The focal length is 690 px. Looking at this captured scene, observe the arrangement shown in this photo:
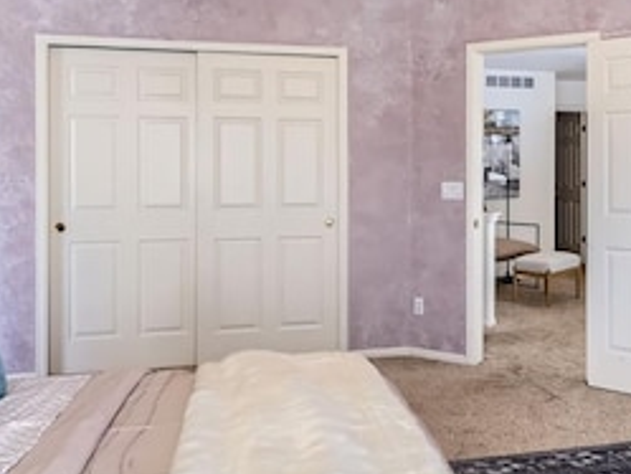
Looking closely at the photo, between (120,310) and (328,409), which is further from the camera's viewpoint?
(120,310)

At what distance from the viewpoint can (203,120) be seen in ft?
14.3

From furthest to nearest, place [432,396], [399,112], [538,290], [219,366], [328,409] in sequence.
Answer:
[538,290], [399,112], [432,396], [219,366], [328,409]

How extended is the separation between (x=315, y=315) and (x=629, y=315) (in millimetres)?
1938

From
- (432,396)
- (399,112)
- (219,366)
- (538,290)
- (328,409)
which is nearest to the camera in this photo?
(328,409)

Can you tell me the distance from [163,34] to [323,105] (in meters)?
1.04

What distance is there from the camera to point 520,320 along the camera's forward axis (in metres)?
5.41

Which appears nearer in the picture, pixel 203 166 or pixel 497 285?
pixel 203 166

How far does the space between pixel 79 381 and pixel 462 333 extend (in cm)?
259

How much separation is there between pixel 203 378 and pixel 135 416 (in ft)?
0.78

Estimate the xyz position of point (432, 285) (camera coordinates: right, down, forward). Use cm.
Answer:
(77, 30, 443)

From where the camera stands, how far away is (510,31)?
12.9 feet

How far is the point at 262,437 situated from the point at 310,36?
323 centimetres

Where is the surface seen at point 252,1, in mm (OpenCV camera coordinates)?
(-370, -1466, 4275)

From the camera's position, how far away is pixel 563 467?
2796mm

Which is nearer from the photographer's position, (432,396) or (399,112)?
(432,396)

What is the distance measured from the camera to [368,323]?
4552 millimetres

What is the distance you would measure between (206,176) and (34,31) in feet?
4.10

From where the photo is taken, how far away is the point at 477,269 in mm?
4274

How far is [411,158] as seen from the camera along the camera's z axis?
14.6 ft

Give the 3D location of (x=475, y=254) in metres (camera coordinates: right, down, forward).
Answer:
(1.01, 0.10, 4.24)

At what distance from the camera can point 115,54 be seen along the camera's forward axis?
4282mm

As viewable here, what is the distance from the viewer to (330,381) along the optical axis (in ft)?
6.42
